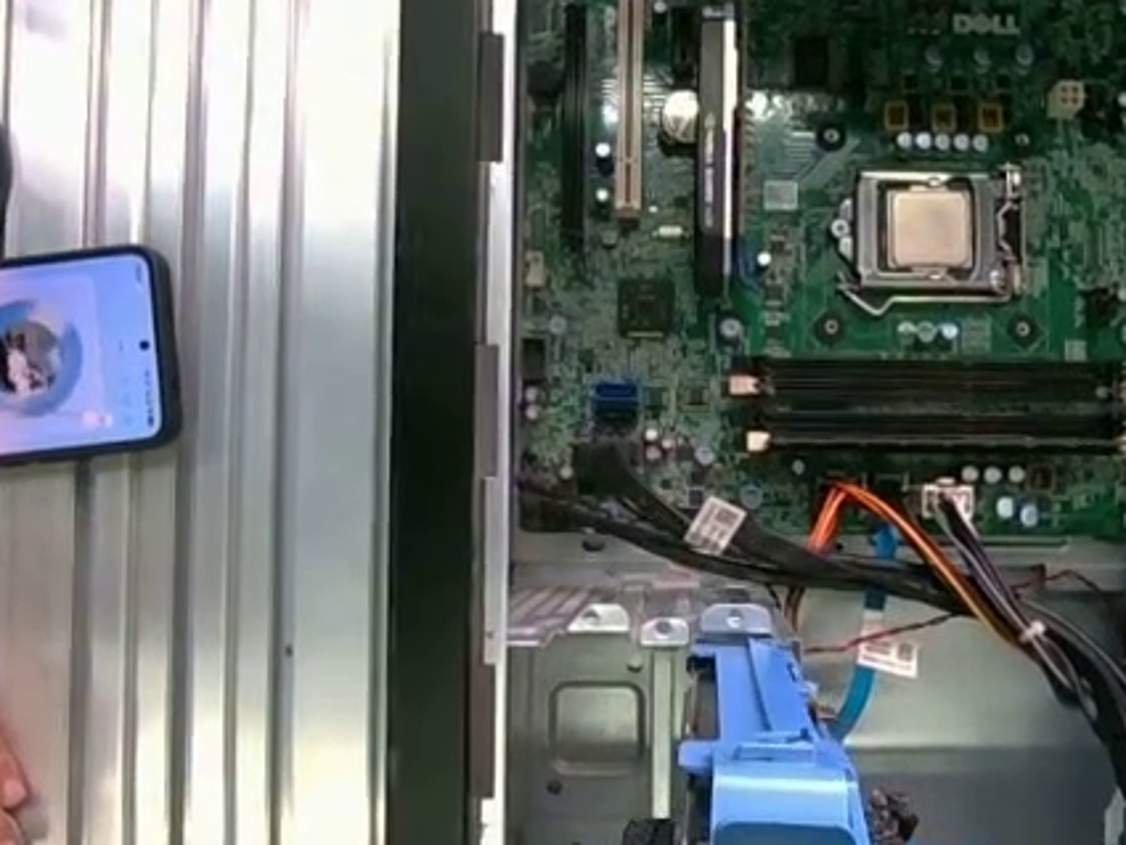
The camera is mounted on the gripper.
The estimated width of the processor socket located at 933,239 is 64 mm.
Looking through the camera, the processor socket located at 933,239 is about 402 mm away.
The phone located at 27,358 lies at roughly 402 mm from the camera.
